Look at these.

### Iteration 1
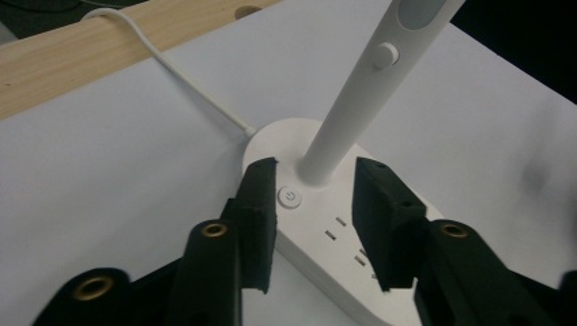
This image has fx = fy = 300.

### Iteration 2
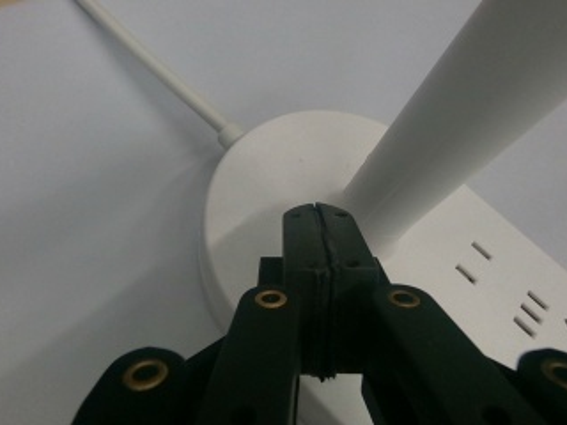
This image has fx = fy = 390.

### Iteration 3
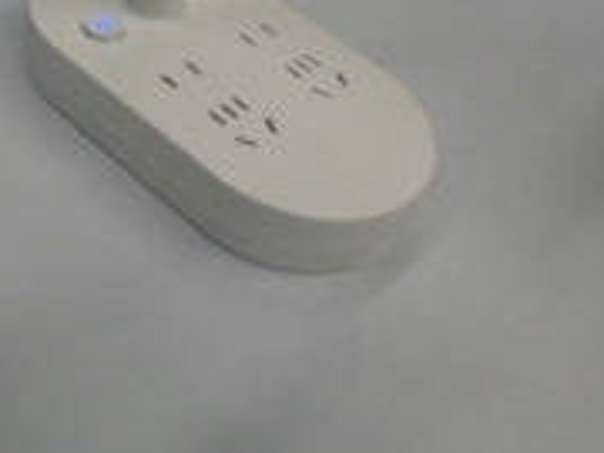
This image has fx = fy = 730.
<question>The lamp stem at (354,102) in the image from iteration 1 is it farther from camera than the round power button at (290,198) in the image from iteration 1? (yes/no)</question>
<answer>no</answer>
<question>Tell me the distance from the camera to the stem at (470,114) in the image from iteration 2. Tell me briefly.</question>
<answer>7.1 centimeters, roughly.</answer>
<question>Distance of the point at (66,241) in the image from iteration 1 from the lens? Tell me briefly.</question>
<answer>18.1 centimeters.</answer>
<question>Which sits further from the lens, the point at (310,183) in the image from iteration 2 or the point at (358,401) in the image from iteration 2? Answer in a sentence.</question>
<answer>The farther one is the point at (310,183) in the image from iteration 2.</answer>
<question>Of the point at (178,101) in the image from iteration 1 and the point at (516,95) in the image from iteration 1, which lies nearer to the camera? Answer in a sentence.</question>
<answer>The point at (178,101) in the image from iteration 1 is closest.</answer>
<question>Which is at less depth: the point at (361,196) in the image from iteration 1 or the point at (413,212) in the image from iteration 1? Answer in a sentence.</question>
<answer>The point at (413,212) in the image from iteration 1 is closer.</answer>
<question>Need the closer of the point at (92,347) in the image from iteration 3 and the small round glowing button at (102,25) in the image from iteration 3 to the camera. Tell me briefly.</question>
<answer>the point at (92,347) in the image from iteration 3</answer>
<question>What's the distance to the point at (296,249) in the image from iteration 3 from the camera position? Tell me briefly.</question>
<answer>Somewhere near 24.8 centimeters.</answer>
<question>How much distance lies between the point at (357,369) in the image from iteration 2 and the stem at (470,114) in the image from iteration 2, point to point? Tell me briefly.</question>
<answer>Somewhere around 5.4 centimeters.</answer>
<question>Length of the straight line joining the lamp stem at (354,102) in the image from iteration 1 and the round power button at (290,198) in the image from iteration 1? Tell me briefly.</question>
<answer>Close to 8.2 centimeters.</answer>
